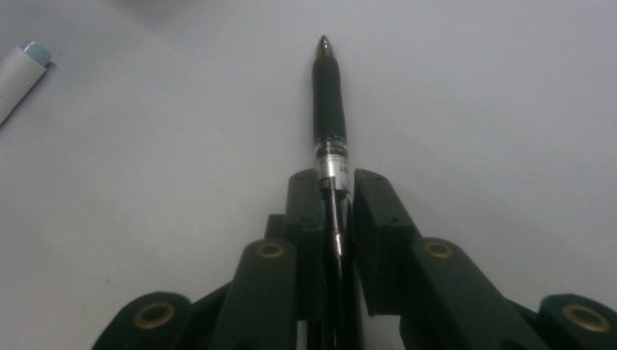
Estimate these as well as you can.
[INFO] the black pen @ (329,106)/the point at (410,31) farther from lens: point at (410,31)
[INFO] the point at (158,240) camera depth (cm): 10.8
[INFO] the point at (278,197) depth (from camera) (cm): 11.5
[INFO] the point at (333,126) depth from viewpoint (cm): 10.6
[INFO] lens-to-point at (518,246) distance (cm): 10.7
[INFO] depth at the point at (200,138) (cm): 12.6
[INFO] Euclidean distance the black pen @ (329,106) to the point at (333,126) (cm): 1.0
